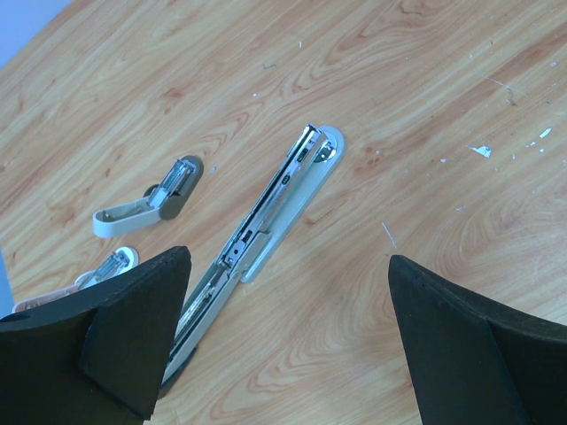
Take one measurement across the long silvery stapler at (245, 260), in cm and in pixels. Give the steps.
True span ≈ 3.7 cm
Edges: (225, 246), (260, 270)
Span in pixels = √((260 − 225)² + (270 − 246)²) = 42 px
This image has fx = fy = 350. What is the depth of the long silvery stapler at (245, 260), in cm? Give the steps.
Depth = focal length × true span / span in pixels = 350 × 3.7 / 42 = 30.8 cm
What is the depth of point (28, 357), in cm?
6.0
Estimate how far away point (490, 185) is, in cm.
25.3
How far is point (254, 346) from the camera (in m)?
0.290
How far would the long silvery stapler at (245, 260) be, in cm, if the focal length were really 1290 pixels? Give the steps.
Depth = focal length × true span / span in pixels = 1290 × 3.7 / 42 = 113.6 cm
